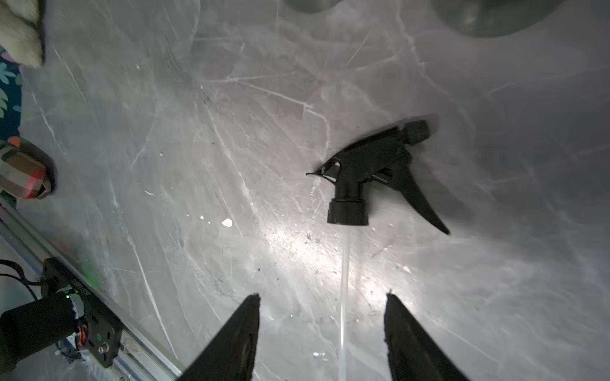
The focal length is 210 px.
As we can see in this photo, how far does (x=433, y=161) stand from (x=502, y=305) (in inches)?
3.98

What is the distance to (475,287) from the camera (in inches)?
5.86

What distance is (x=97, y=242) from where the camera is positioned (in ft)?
1.030

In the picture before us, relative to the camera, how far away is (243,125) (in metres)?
0.211

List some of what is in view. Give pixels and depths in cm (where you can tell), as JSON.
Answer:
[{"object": "black nozzle", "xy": [366, 169], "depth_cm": 15.6}, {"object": "marble table", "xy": [166, 132], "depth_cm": 25.0}, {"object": "thin clear dip tube", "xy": [343, 280]}]

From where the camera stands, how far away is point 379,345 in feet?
0.575

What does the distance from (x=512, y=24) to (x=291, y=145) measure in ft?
0.552

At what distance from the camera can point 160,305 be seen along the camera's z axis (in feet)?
0.893

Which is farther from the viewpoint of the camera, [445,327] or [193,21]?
[193,21]

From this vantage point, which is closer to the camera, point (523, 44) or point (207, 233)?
point (523, 44)

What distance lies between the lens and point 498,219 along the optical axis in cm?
14.2

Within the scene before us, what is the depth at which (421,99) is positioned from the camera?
155 mm

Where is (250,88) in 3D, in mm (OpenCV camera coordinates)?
(-61, -88, 205)

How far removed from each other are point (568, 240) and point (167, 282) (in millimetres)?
372

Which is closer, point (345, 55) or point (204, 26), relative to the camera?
point (345, 55)

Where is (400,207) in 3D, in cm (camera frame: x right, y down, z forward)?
(6.5, 1.5, 16.4)

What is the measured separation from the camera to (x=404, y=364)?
0.238 ft

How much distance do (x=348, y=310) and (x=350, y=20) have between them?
0.728ft
